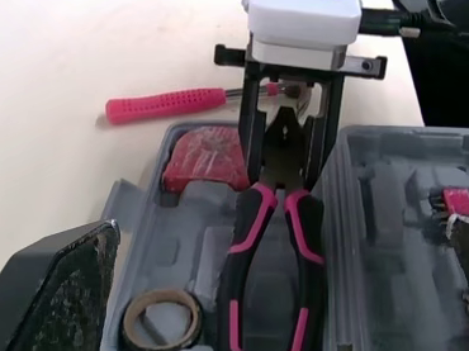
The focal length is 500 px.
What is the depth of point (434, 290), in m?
0.264
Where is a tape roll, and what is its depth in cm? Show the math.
Position in the image: (138, 347)
Edge pixels: (122, 323), (202, 323)
Apparent size = 202 - 122 = 80 px
True size ~ 4.1 cm
Depth = focal length * true size / apparent size = 500 * 4.1 / 80 = 25.6 cm
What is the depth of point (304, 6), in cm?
20.3
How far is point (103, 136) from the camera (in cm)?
39.6
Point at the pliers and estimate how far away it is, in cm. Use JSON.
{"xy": [284, 138], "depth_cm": 30.8}
